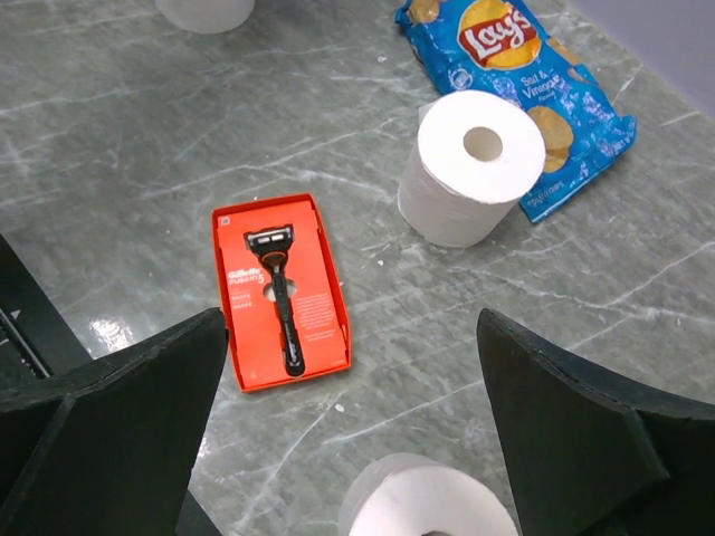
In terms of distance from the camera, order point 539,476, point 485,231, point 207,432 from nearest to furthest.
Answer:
point 539,476
point 207,432
point 485,231

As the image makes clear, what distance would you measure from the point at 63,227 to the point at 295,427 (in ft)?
0.956

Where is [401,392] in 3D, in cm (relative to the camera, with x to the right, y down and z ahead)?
(3.2, 11.5, 39.7)

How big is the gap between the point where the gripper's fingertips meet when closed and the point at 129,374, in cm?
7.4

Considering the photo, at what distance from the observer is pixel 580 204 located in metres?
0.482

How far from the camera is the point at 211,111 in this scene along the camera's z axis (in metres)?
0.473

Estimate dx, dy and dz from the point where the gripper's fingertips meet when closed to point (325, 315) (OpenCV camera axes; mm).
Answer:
(-31, 27, 250)

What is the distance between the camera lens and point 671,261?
18.54 inches

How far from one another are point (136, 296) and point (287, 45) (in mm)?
331

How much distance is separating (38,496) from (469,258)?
1.357 feet

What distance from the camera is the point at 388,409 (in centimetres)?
39.1

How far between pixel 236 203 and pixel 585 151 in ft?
1.227

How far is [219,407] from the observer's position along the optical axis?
37.8 centimetres

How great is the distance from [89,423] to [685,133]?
2.169 feet

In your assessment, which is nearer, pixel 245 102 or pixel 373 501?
pixel 373 501

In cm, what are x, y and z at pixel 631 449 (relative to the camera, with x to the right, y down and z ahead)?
(3.8, 2.6, 6.2)

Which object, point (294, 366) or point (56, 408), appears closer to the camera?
point (56, 408)

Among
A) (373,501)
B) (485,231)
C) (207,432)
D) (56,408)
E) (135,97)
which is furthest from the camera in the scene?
(135,97)

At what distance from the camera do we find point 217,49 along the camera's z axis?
50.1 cm

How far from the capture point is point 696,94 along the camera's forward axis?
1.790 feet

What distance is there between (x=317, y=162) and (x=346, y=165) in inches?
1.22

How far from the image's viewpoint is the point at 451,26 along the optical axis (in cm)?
49.4

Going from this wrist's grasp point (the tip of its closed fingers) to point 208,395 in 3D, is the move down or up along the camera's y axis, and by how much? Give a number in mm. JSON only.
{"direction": "down", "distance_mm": 21}

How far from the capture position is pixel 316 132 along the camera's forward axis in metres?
0.478

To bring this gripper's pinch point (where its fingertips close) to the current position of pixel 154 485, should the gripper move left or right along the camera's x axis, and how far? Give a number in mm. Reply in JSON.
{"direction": "left", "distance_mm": 43}

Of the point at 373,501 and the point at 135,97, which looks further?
the point at 135,97

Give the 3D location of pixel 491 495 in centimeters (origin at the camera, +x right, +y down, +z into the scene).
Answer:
(8.1, 14.8, 28.1)
